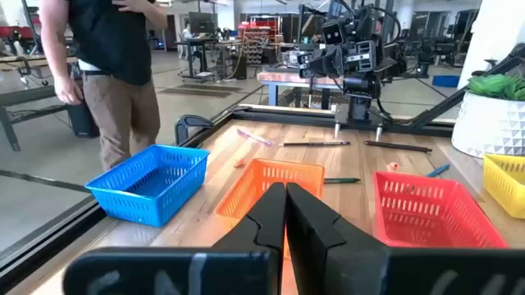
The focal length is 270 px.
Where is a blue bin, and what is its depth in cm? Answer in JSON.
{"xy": [130, 197], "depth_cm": 33.0}
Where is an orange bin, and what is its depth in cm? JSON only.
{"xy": [265, 172], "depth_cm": 41.4}
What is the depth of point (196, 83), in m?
5.21
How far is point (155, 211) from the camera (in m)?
0.34
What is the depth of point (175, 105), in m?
3.93
